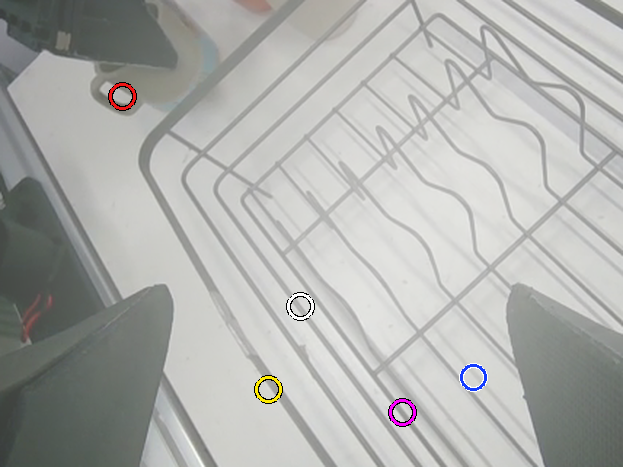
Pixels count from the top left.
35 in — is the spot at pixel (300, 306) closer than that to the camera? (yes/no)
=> Yes.
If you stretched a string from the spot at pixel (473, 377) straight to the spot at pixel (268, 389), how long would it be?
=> 5.7 in
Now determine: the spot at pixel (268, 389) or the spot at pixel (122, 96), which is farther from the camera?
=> The more distant is the spot at pixel (122, 96).
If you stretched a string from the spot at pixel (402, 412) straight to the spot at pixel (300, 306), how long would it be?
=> My estimate is 4.1 in.
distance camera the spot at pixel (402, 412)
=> That's 14.3 in.
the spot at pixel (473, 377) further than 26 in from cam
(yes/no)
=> No.
